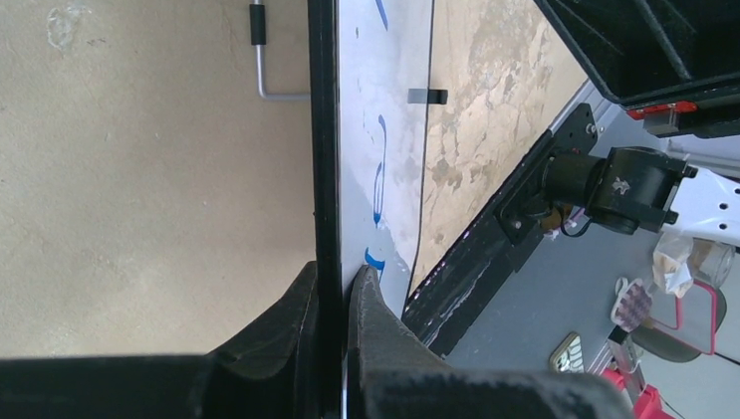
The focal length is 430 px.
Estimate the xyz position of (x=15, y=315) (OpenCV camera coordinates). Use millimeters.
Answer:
(-220, 66, 259)

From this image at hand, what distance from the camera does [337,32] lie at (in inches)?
3.69

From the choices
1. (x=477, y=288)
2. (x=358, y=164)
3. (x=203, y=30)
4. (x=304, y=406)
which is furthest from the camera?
(x=477, y=288)

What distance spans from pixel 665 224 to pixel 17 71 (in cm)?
52.5

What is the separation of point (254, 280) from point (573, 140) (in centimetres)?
44.7

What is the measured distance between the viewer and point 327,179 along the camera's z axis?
0.346 feet

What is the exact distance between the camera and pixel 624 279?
31.27 inches

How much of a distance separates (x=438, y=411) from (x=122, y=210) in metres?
0.30

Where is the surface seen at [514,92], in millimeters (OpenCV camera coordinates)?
(161, -132, 477)

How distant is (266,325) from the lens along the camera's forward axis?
90mm

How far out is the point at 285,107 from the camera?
0.32 meters

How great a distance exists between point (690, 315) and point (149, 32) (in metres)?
1.28

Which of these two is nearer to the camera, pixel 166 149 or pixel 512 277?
pixel 166 149

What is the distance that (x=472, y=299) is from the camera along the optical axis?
53.1cm

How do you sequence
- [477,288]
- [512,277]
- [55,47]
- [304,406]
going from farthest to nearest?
[512,277] > [477,288] > [55,47] > [304,406]

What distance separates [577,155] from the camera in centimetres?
51.2

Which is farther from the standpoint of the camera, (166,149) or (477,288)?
(477,288)

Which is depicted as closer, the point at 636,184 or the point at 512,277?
the point at 636,184

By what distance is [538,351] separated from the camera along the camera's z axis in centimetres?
67.6

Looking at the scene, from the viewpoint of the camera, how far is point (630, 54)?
13.9cm

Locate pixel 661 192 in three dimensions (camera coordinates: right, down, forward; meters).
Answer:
(0.288, -0.017, 0.423)

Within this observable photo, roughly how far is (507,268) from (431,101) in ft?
0.89

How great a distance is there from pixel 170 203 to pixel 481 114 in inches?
12.59
